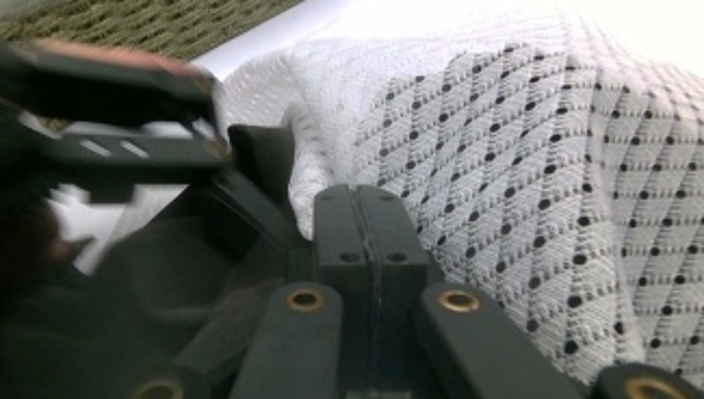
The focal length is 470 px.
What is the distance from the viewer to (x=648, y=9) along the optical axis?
1.036 feet

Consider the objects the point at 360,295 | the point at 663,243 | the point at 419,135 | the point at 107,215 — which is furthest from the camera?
the point at 107,215

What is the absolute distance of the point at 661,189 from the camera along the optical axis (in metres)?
0.102

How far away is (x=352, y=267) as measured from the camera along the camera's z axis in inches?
3.15

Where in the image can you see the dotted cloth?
(549, 155)

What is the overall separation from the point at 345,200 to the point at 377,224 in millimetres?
15

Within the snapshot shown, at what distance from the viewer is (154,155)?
13.5 centimetres

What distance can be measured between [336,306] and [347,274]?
1.1 cm

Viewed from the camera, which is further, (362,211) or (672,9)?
(672,9)

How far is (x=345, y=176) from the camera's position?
131mm

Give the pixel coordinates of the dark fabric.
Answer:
(167,263)

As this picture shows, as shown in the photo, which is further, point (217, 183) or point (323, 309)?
point (217, 183)

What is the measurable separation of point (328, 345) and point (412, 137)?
74 mm

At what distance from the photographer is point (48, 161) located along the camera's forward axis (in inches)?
4.49

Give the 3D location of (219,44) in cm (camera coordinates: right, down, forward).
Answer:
(-10.0, -11.7, 34.6)

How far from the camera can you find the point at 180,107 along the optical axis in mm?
154

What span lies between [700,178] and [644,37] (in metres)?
0.243

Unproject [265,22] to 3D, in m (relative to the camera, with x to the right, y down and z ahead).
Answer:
(-0.068, -0.137, 0.360)

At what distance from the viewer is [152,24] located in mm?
304
